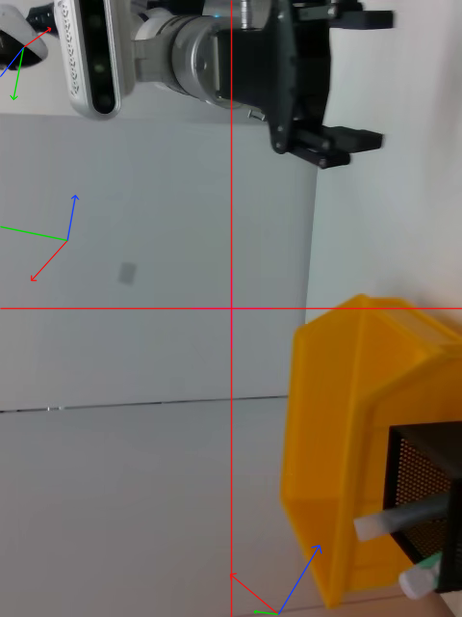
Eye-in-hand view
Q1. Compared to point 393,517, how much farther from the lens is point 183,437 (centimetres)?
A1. Around 40.7 centimetres, I think.

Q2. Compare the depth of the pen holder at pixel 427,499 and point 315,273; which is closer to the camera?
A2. The closer one is the pen holder at pixel 427,499.

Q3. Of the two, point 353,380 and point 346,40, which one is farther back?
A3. Point 346,40 is the farther one.

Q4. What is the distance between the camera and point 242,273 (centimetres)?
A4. About 85.2 centimetres from the camera.

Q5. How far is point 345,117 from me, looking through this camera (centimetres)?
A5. The camera is 72.1 centimetres from point 345,117.

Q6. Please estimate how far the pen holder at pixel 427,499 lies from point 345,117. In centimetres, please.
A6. Approximately 49.0 centimetres.

